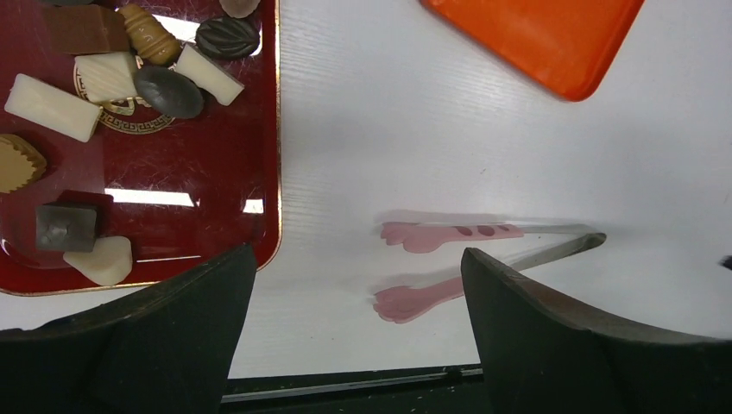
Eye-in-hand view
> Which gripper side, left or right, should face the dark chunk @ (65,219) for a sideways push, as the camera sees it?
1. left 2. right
1
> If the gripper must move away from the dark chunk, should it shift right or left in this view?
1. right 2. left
1
